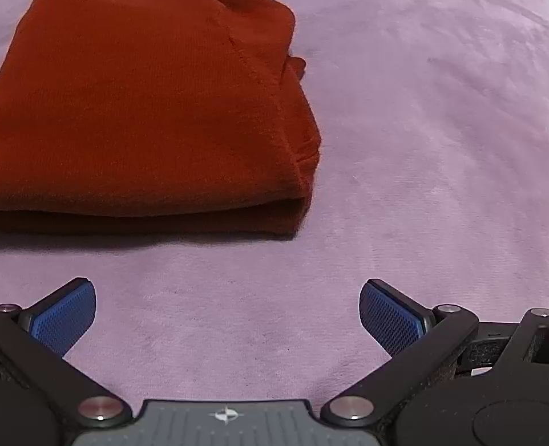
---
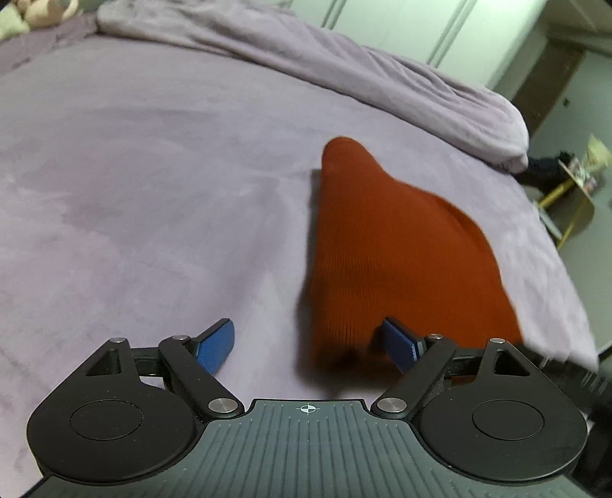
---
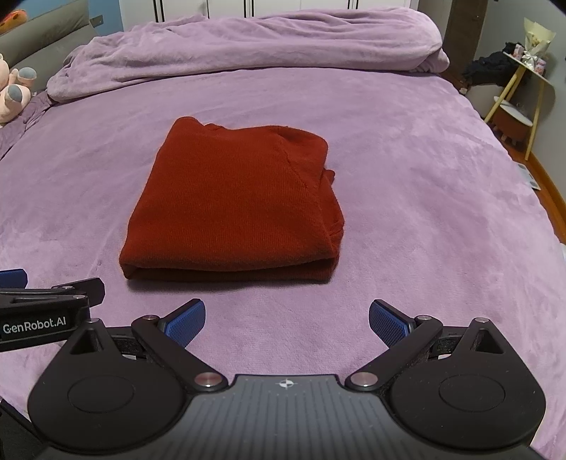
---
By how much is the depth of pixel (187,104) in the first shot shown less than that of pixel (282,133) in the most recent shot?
4.5 inches
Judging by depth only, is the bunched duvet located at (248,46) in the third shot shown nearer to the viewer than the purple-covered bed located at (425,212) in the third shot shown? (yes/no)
No
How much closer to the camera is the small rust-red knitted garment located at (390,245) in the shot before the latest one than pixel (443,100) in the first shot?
5.4 inches
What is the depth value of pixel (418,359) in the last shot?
2.7 inches
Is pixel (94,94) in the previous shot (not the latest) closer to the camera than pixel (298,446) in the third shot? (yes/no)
No
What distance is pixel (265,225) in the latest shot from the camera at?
9.5 inches
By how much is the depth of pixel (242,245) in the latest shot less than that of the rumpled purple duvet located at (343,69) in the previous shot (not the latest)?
14.5 inches
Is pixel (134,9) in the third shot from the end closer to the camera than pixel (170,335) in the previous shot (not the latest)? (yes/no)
No
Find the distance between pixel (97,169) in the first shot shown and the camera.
8.5 inches
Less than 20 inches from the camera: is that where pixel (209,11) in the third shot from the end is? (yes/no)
Yes
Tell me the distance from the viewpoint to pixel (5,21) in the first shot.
13.6 inches
